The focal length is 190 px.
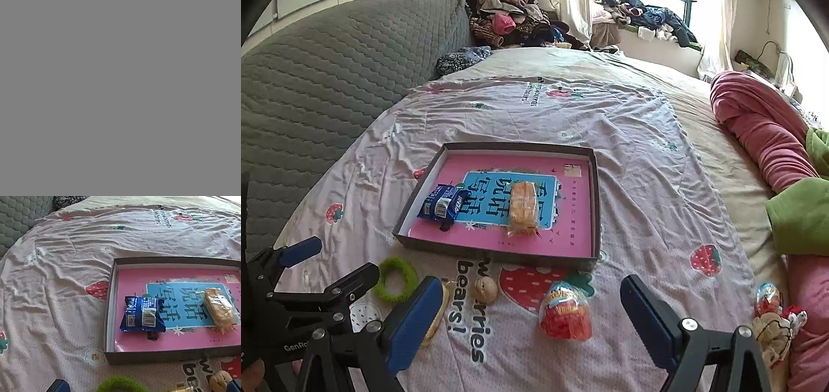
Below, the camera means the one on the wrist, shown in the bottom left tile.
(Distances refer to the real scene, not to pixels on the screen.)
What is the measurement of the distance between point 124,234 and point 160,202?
419mm

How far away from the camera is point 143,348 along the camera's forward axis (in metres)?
0.272

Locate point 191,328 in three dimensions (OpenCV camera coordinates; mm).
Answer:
(117, 56, 288)

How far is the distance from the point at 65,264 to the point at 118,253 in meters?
0.137

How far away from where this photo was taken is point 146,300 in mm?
312

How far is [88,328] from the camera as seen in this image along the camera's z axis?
12.27 inches

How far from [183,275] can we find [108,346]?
0.229 meters

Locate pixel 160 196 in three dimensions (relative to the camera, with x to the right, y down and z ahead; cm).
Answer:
(20.5, -57.5, 96.1)

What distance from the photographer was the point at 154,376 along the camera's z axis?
9.48 inches

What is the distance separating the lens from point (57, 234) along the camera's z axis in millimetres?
596

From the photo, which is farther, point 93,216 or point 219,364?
point 93,216

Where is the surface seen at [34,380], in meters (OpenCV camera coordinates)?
(-0.137, 0.125, 0.243)

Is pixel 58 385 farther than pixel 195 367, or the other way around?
pixel 195 367

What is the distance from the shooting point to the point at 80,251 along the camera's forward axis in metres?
0.495

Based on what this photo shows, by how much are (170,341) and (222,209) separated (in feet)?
2.790

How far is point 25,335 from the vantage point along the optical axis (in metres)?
0.308

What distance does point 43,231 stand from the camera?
0.621 m

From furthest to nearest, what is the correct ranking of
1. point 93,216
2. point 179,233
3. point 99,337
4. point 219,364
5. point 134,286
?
point 93,216 → point 179,233 → point 134,286 → point 99,337 → point 219,364

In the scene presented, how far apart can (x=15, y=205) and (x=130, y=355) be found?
0.727 meters

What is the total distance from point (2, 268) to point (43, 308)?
0.901ft

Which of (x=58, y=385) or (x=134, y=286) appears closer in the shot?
(x=58, y=385)

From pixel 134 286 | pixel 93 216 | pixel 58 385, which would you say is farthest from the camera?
pixel 93 216
